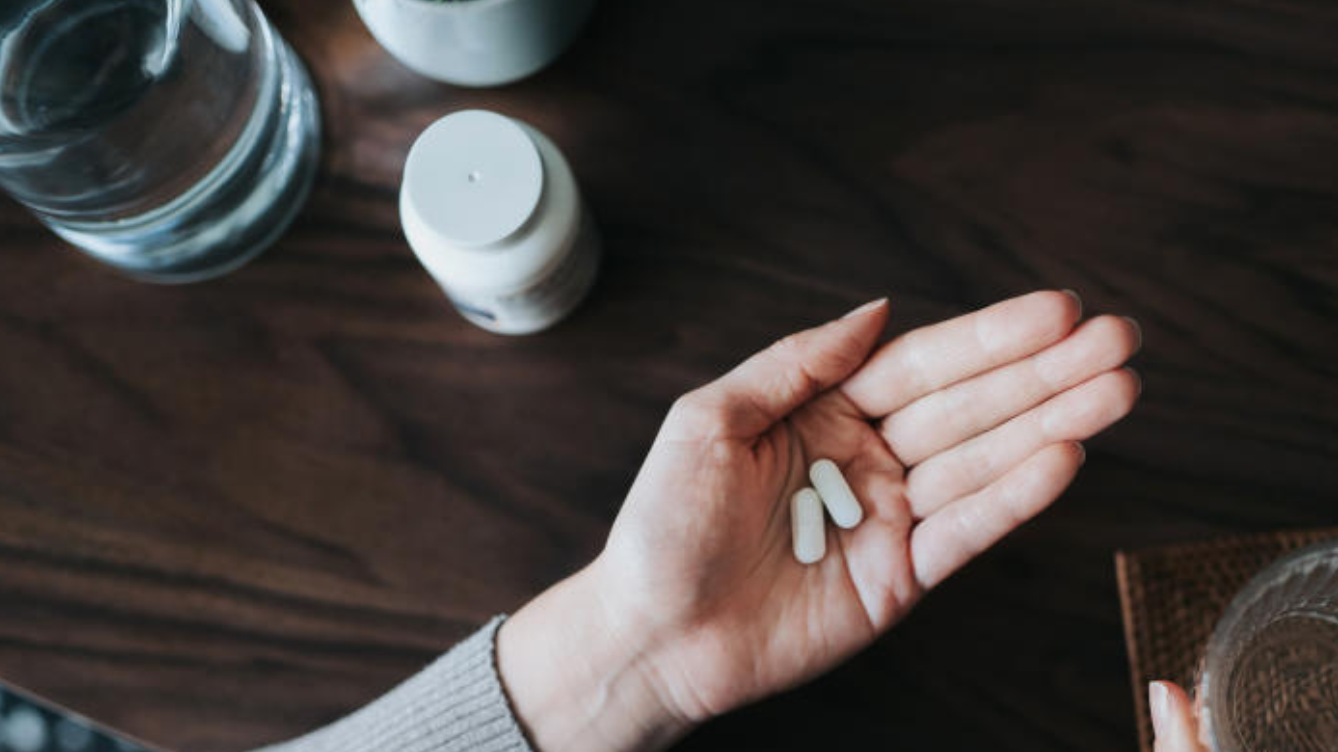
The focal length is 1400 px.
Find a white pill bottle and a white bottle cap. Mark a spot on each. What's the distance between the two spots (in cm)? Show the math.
White pill bottle: at (498, 220), depth ≈ 37.9 cm
White bottle cap: at (473, 178), depth ≈ 37.9 cm
Gap in the image plane ≈ 1.4 cm
Depth gap = 37.9 - 37.9 = 0.0 cm
Straight-line distance = sqrt(gap in the image plane^2 + depth gap^2) = sqrt(1.4^2 + 0.0^2) = 1.4 cm
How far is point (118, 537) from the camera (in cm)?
41.4
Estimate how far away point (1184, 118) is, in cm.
43.9
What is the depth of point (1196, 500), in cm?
42.3
